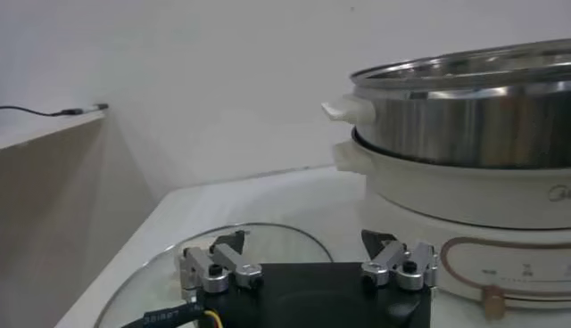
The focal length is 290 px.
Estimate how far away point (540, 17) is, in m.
0.59
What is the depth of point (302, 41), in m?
0.59
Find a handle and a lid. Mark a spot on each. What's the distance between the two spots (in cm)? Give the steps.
Handle: pixel (351, 110), depth ≈ 30.1 cm
Lid: pixel (277, 242), depth ≈ 42.7 cm
Gap across the image ≈ 18.8 cm
Depth gap = 42.7 − 30.1 = 12.6 cm
Total distance = √(gap across the image² + depth gap²) = √(18.8² + 12.6²) = 22.6 cm
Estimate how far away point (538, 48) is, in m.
0.38
